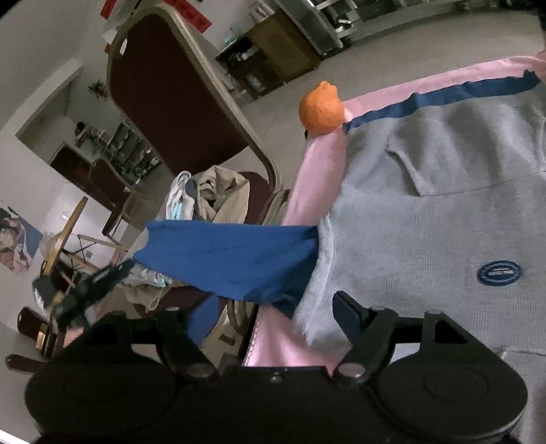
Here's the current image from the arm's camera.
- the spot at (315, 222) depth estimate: 421 mm
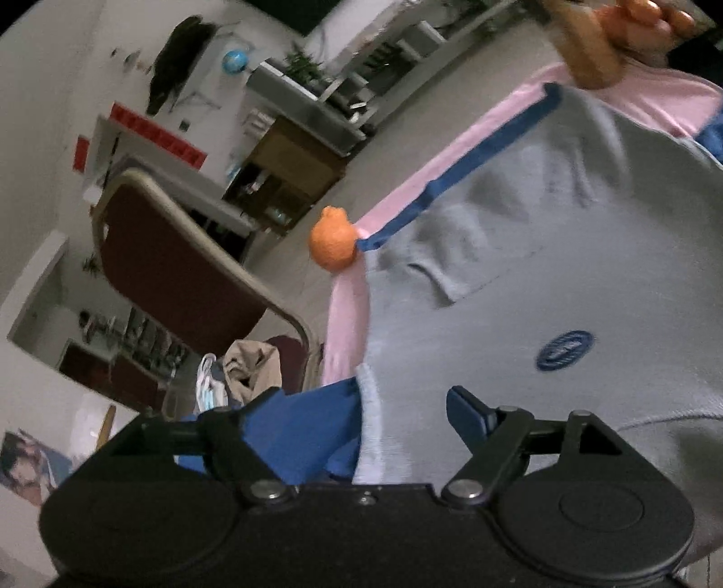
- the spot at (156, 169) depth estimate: 2712 mm
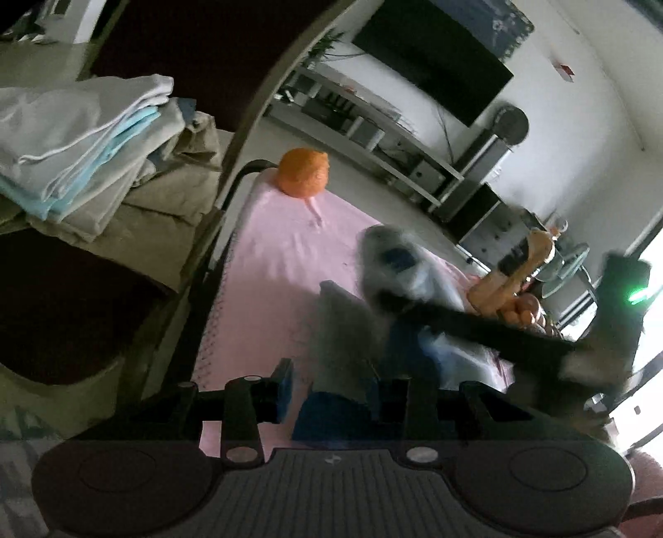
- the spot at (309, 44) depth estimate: 340 mm
